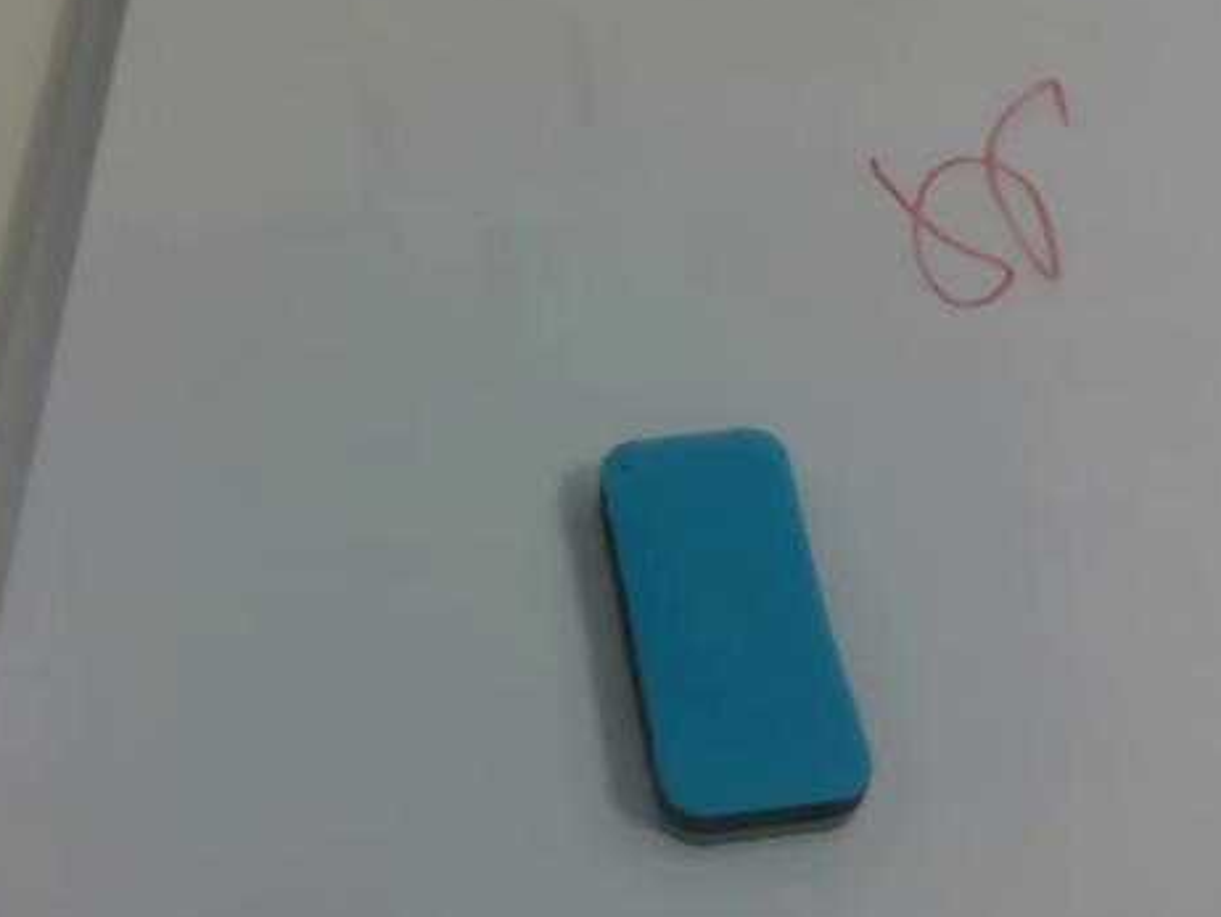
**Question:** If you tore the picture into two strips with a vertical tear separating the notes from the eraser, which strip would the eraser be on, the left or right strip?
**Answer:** left

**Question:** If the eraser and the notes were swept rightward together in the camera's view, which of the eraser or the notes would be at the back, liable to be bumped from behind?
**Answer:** the eraser

